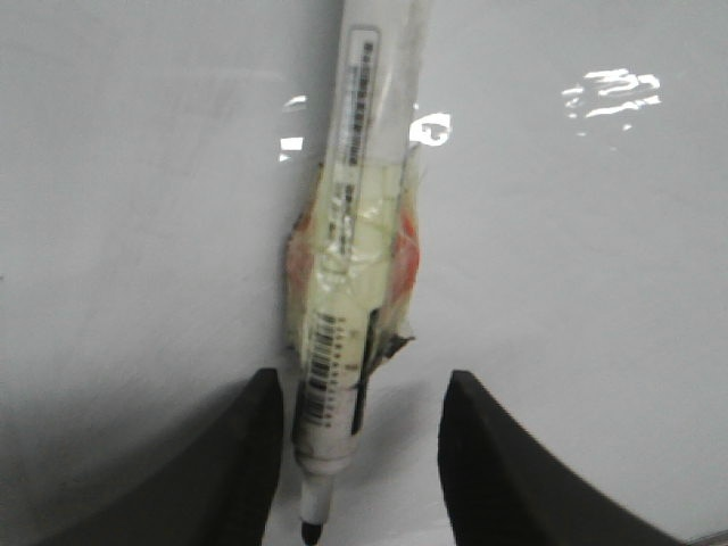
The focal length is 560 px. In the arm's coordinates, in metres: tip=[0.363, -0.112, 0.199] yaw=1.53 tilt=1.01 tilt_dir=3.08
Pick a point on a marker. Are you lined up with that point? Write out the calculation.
Marker: pixel (353, 247)
Spot straight below the gripper: (362, 409)
Gap right in the picture ~ -0.005 m
Gap up in the picture ~ 0.018 m
Picture right, in the arm's axes = (cos(yaw), sin(yaw)) = (cos(1.53), sin(1.53)) = (0.041, 0.999)
Picture up, in the arm's axes = (-sin(yaw), cos(yaw)) = (-0.999, 0.041)
Move = gap right * picture right + gap up * picture up = -0.005 * (0.041, 0.999) + 0.018 * (-0.999, 0.041) = (-0.018, -0.004) m
Target = tip + move = (0.363, -0.112) + (-0.018, -0.004) = (0.345, -0.116) m
Distance to move = sqrt((-0.018)**2 + (-0.004)**2) = 0.018 m
Lined up (within 0.02 m)? 0.018 < 0.02, so yes
